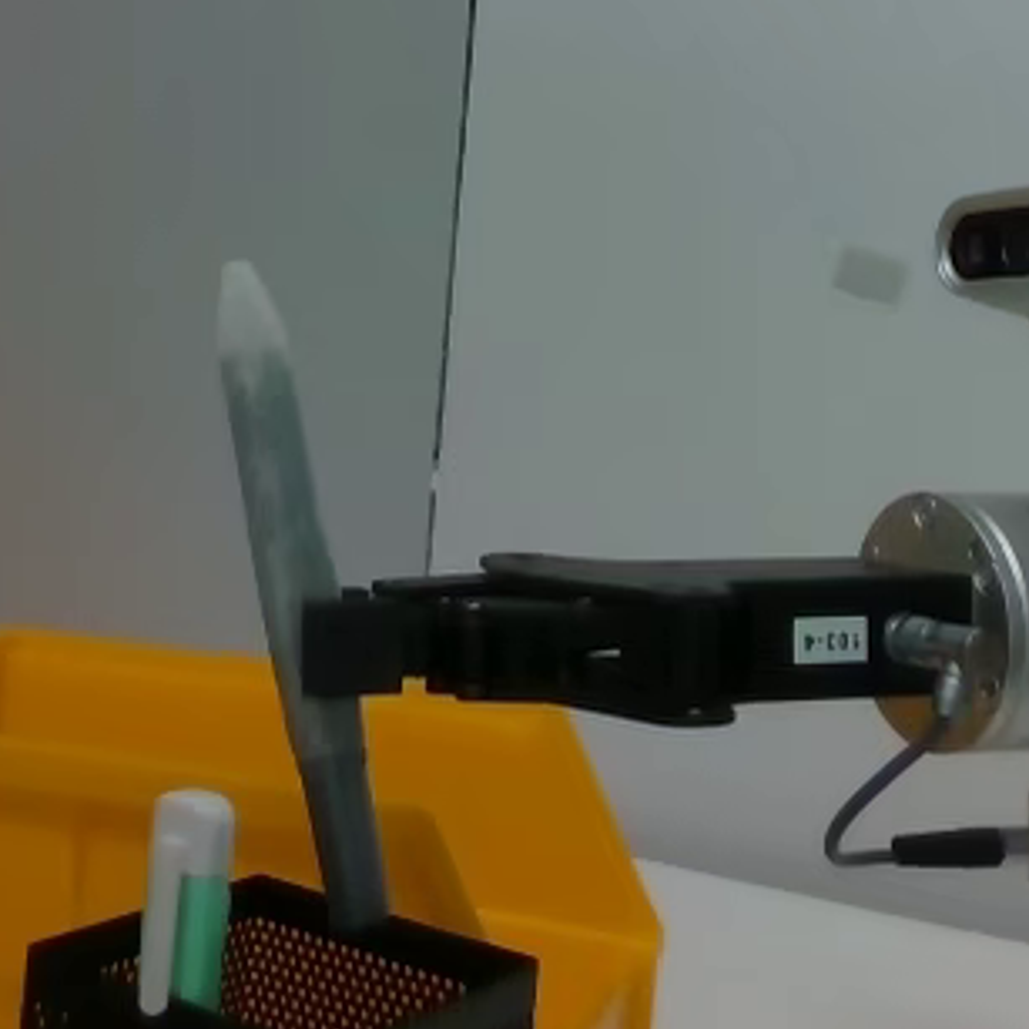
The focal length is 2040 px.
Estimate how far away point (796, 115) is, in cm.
91.8
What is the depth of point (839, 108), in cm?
91.0
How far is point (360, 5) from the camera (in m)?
0.889
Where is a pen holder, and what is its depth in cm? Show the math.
Location: (403, 980)
Endpoints: (28, 956), (527, 956)
Size in the image = 527 - 28 = 499 px
Physical size ≈ 9.8 cm
Depth = focal length × physical size / size in the image = 2040 × 9.8 / 499 = 40.1 cm
